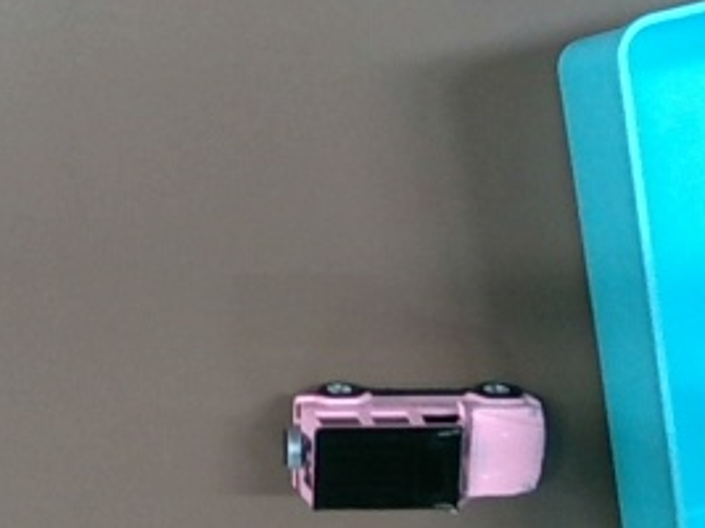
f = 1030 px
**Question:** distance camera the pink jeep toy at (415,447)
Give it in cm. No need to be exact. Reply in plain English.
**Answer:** The pink jeep toy at (415,447) lies at roughly 48 centimeters from the camera.

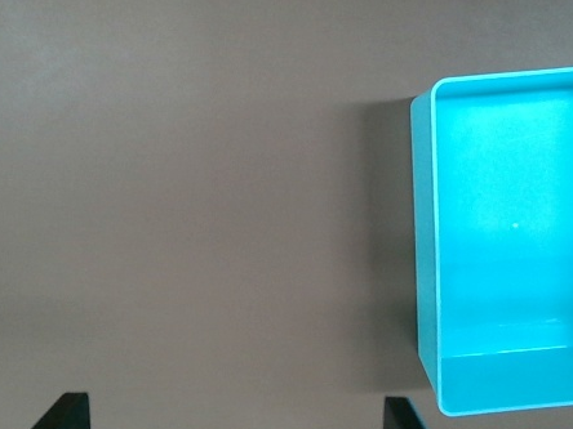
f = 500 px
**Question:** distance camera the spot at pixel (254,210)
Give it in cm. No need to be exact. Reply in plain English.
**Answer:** The spot at pixel (254,210) lies at roughly 55 centimeters from the camera.

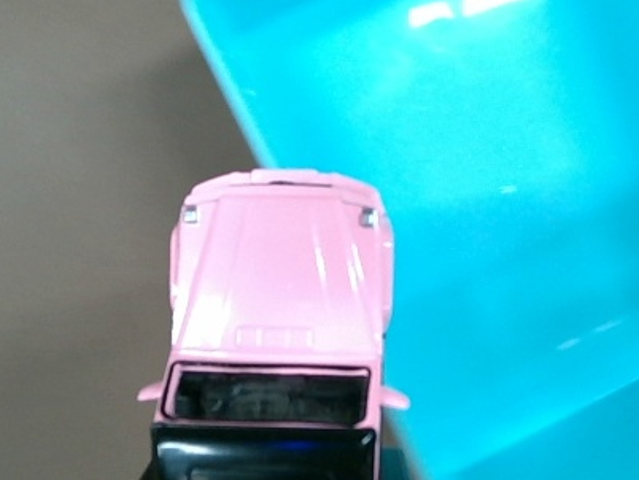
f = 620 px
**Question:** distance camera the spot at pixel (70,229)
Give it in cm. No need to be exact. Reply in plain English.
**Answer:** The spot at pixel (70,229) lies at roughly 35 centimeters from the camera.

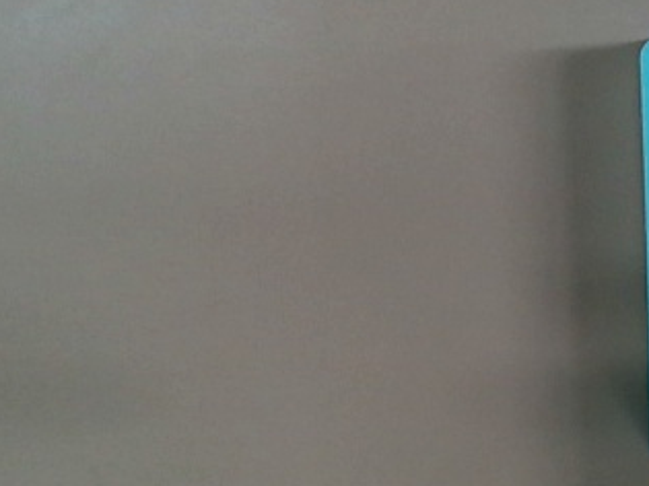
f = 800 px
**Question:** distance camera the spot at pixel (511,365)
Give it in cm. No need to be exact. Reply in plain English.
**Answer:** The spot at pixel (511,365) lies at roughly 56 centimeters from the camera.

